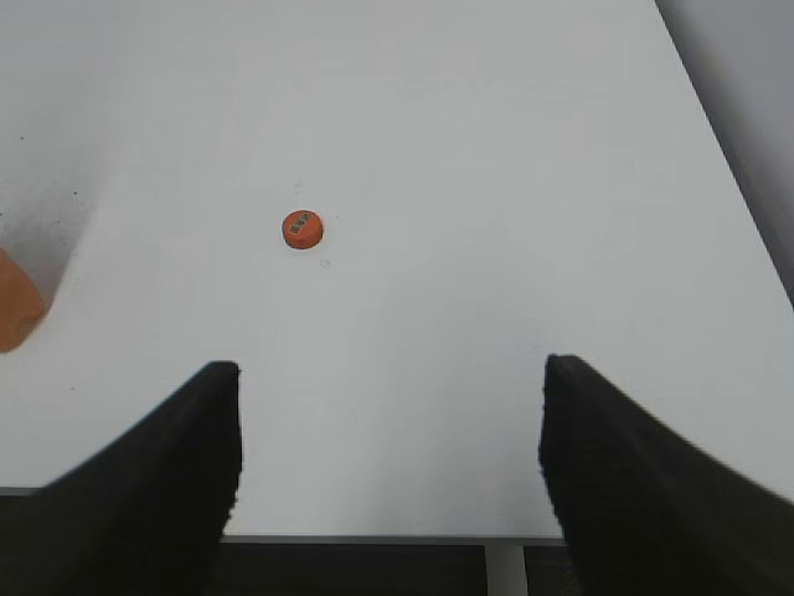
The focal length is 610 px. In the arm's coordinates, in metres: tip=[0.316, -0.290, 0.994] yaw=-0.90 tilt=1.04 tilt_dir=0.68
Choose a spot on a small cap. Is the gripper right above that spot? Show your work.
Small cap: pixel (302, 229)
Spot straight below the gripper: (395, 585)
Gap right in the image ≈ -0.062 m
Gap up in the image ≈ 0.226 m
Image right, in the arm's axes = (cos(yaw), sin(yaw)) = (cos(-0.90), sin(-0.90)) = (0.622, -0.783)
Image up, in the arm's axes = (-sin(yaw), cos(yaw)) = (0.783, 0.622)
Move = gap right × image right + gap up × image up = -0.062 × (0.622, -0.783) + 0.226 × (0.783, 0.622) = (0.138, 0.189) m
New position = tip + move = (0.316, -0.290) + (0.138, 0.189) = (0.454, -0.101) m
Distance to move = √(0.138² + 0.189²) = 0.234 m
Lined up (within 0.02 m)? 0.234 ≥ 0.02, so no
